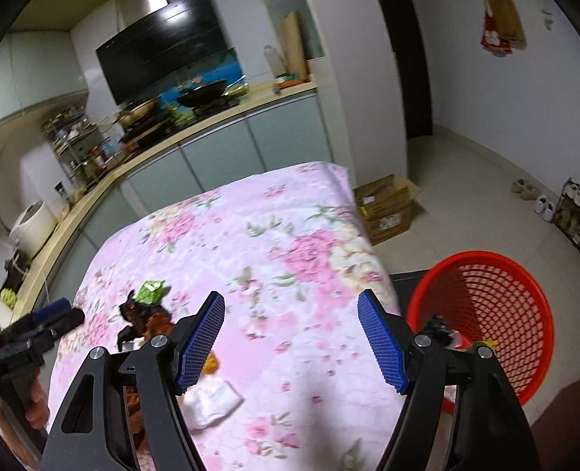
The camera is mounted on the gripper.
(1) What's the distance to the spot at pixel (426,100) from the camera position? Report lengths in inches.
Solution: Approx. 66.9 in.
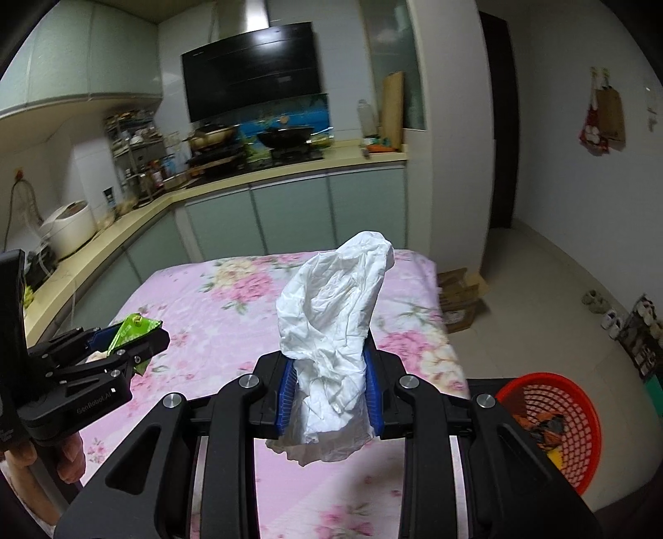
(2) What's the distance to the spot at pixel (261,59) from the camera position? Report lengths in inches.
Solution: Approx. 42.4 in.
